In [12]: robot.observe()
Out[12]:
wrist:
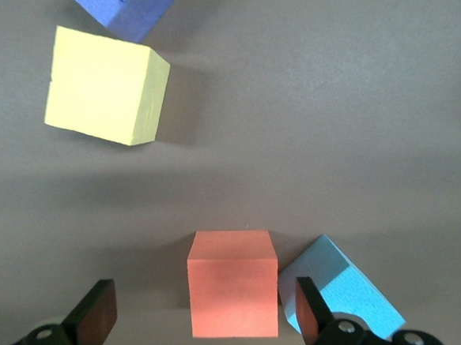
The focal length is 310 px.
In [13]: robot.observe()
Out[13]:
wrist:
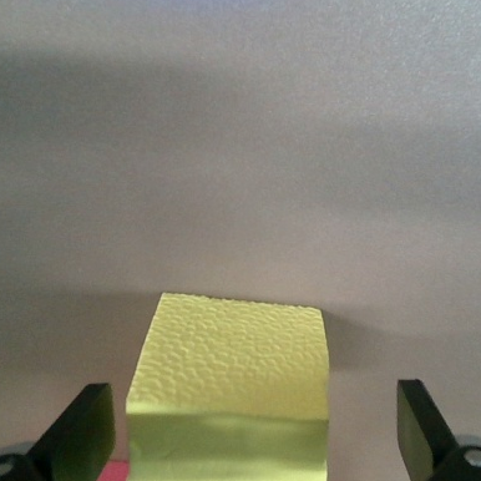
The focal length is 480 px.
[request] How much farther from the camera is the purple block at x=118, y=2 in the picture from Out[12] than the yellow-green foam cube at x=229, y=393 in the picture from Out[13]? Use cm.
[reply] 5 cm
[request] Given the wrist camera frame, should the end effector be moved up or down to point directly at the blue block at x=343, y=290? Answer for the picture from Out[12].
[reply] down
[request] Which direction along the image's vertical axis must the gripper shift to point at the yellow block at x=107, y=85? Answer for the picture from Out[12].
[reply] up
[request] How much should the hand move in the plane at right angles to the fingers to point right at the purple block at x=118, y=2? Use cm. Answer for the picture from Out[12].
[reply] left 5 cm and up 16 cm
